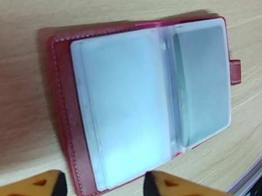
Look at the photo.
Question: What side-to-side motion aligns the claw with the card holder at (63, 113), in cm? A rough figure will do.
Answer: 2 left

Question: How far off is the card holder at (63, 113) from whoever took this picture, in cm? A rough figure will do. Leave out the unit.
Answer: 12

